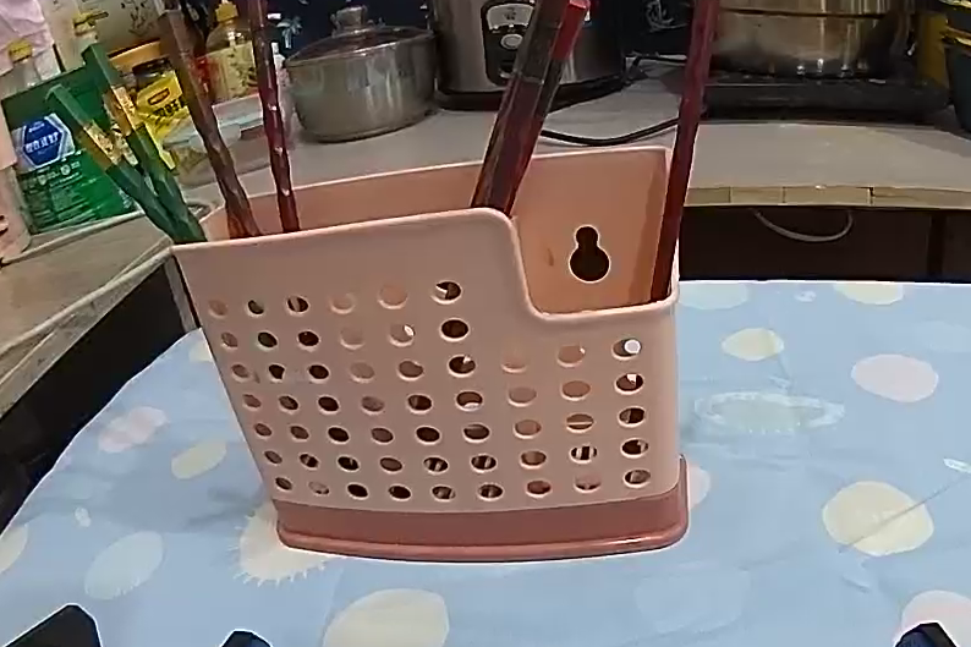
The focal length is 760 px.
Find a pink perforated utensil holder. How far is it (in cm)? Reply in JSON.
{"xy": [449, 383], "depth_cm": 26.3}
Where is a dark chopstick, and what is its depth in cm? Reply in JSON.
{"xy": [707, 7], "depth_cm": 23.0}
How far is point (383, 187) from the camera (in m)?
0.285
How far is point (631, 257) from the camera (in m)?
0.290
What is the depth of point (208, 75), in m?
0.883
